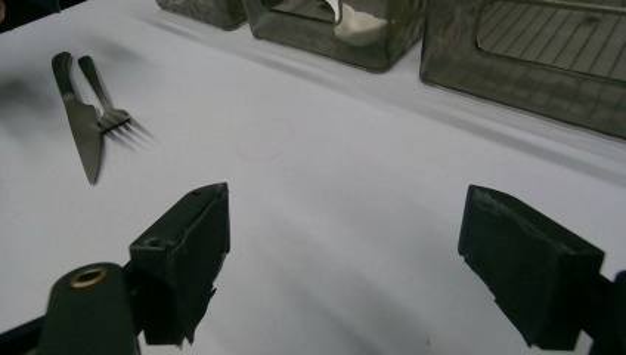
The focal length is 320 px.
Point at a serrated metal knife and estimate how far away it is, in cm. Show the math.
Position in the image: (81, 113)
Endpoints: (68, 121), (95, 112)
Span in pixels = √((95 - 68)² + (121 - 112)²) = 28 px
Real span ≈ 2.2 cm
Depth = focal length × real span / span in pixels = 320 × 2.2 / 28 = 25.1 cm
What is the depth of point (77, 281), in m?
0.061
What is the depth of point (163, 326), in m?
0.067
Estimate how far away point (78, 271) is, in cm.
6.3
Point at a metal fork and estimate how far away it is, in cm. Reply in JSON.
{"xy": [115, 117], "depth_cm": 24.8}
